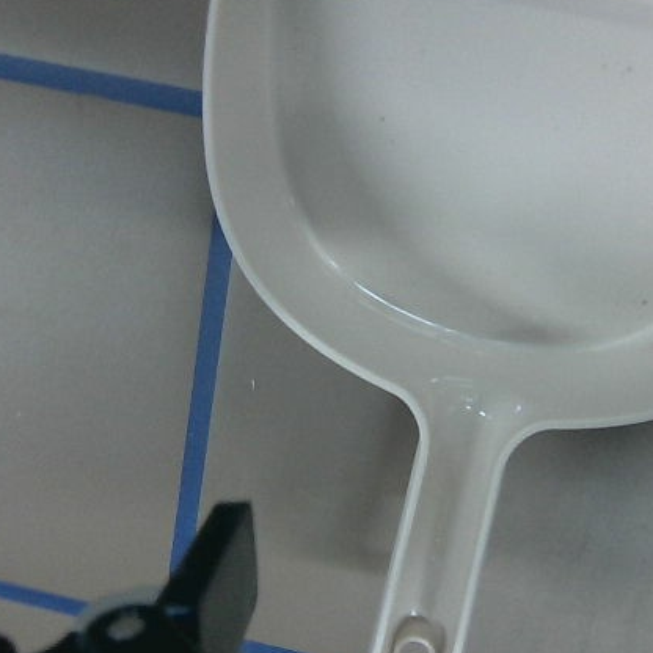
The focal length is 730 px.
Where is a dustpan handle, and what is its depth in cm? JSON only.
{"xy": [470, 435], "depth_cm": 25.3}
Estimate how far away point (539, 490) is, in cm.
30.5
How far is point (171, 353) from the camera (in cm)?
30.8
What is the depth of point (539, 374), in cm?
27.9
